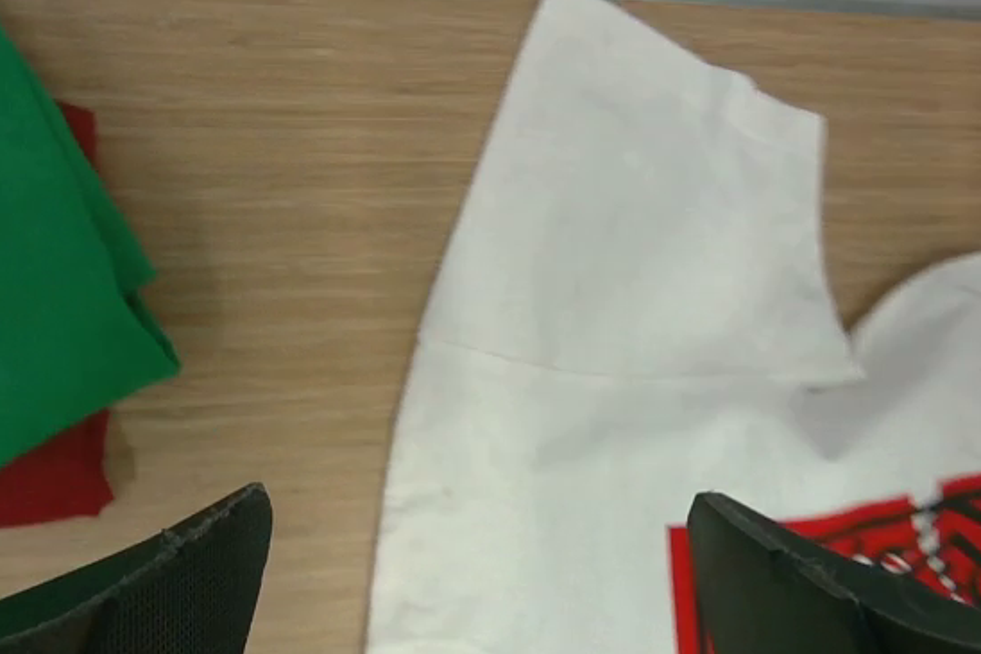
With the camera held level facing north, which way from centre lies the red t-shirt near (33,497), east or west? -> West
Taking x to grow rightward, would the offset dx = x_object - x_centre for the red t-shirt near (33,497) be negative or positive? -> Negative
